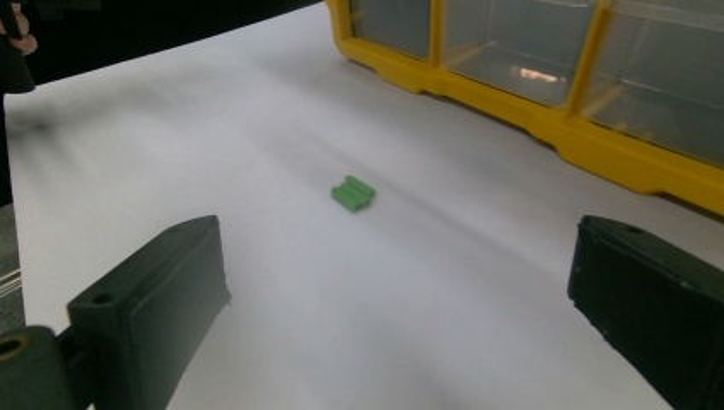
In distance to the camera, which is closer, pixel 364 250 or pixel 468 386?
pixel 468 386

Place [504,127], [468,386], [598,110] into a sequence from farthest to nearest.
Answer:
[504,127]
[598,110]
[468,386]

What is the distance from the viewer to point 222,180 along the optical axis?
265 millimetres

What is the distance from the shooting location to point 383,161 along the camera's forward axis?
26.9 centimetres

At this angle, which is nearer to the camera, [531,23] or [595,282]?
[595,282]

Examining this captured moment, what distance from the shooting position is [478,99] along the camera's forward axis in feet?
0.95

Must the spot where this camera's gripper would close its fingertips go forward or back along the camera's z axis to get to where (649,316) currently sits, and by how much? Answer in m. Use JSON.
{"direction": "back", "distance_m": 0.039}

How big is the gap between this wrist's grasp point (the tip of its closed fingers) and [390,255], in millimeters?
94

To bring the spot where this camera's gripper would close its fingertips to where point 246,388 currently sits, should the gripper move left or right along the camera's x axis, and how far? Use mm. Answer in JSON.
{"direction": "left", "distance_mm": 58}

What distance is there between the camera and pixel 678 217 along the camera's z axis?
0.20m

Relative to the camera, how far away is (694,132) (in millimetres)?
199

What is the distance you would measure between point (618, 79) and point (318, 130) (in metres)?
0.21

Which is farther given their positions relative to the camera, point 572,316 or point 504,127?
point 504,127

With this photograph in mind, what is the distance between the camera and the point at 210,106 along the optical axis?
13.96 inches

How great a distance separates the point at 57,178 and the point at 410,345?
0.29 m

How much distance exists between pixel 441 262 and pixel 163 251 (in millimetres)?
150

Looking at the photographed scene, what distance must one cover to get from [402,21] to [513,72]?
0.388ft

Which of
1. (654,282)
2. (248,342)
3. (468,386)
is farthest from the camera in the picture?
(248,342)

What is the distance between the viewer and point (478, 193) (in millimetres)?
234

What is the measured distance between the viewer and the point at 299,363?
16.3cm

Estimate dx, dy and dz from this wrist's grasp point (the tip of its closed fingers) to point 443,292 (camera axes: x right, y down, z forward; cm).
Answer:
(3.2, 3.7, 7.1)

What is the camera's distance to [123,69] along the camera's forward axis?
0.45m

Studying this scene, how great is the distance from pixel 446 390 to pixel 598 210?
142 millimetres

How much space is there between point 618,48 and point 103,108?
1.425 feet

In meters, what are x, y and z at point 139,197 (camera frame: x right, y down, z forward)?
(-0.155, -0.005, 0.257)

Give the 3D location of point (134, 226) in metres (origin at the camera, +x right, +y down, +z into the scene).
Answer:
(-0.145, 0.014, 0.236)

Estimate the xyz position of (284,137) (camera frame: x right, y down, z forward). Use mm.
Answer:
(-63, -55, 303)
